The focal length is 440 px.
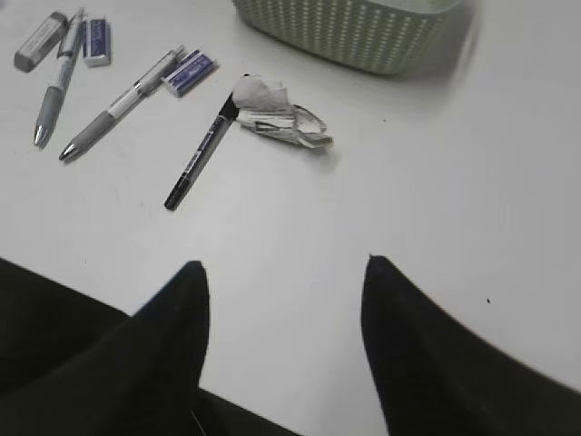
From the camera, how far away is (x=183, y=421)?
9.7 centimetres

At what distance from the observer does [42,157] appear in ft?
1.164

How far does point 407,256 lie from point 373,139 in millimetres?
102

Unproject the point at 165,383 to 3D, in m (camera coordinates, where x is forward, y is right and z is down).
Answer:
(0.082, -0.023, 0.034)

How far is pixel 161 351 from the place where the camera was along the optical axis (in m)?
0.079

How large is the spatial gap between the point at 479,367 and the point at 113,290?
0.294m

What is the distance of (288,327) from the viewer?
312mm

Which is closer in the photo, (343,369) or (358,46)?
(343,369)

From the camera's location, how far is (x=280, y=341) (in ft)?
1.012

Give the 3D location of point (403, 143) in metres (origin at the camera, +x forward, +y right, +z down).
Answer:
(0.370, 0.092, -0.047)

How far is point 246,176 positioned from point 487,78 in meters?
0.232

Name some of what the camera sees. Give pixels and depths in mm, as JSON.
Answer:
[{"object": "black pen", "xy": [197, 154], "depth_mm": 351}, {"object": "waste paper", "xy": [277, 114], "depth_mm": 358}]

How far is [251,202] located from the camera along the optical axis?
0.346 m

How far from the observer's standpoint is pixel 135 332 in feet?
0.270

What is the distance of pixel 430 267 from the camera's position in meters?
0.331

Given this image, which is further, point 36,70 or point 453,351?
point 36,70

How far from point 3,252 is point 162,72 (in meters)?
0.186

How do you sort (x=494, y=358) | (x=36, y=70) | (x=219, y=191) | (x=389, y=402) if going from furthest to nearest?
(x=36, y=70) > (x=219, y=191) > (x=389, y=402) > (x=494, y=358)
